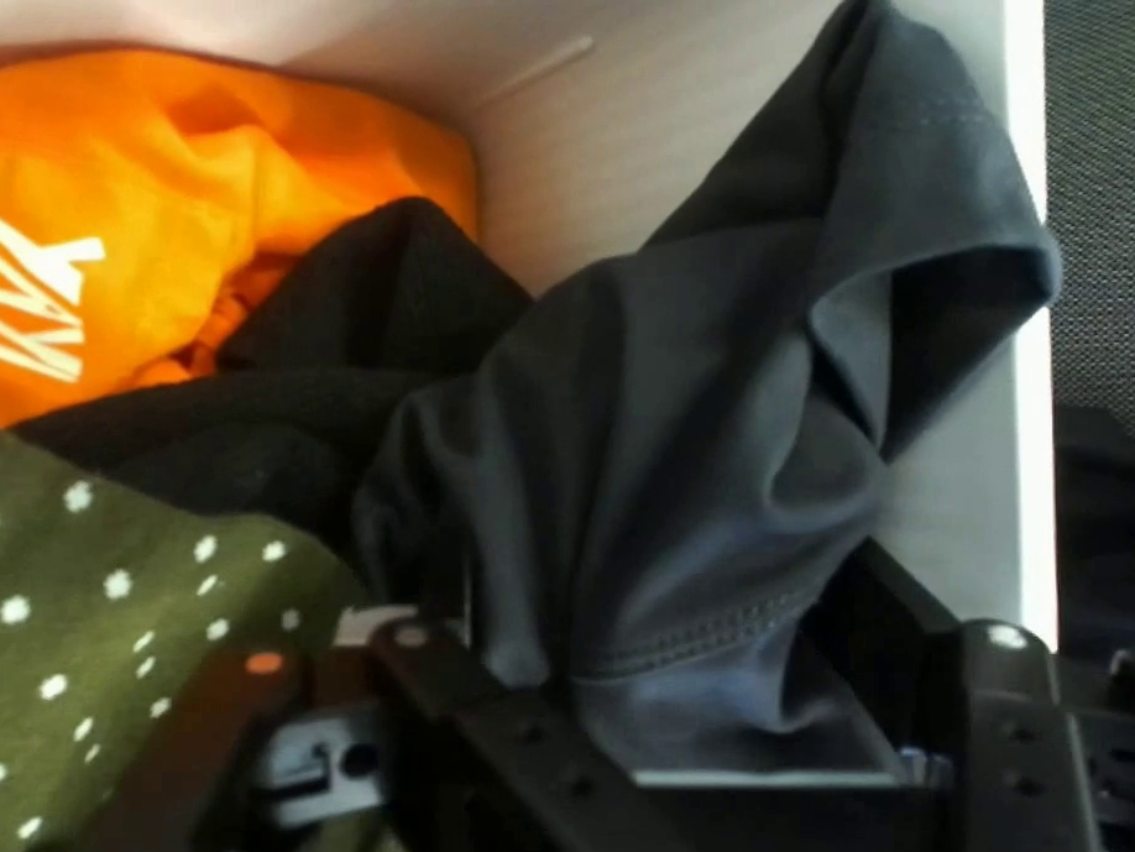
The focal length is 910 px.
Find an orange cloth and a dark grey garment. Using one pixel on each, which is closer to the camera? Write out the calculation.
Orange cloth: pixel (97, 193), depth ≈ 16.2 cm
Dark grey garment: pixel (641, 468), depth ≈ 13.7 cm
Comparison: 13.7 < 16.2
Closer to the camera: dark grey garment
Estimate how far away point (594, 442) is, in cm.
14.2
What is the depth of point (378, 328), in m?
0.184
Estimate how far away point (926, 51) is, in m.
0.127
